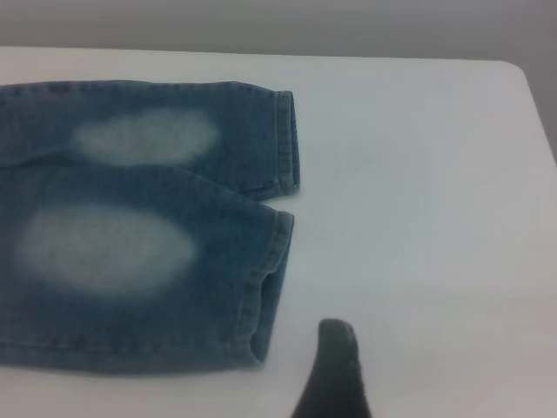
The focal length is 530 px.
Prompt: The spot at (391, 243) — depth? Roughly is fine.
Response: 53 cm

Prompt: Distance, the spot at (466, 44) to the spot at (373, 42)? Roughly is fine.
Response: 13 cm

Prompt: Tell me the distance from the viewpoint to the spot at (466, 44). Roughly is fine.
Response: 78 cm

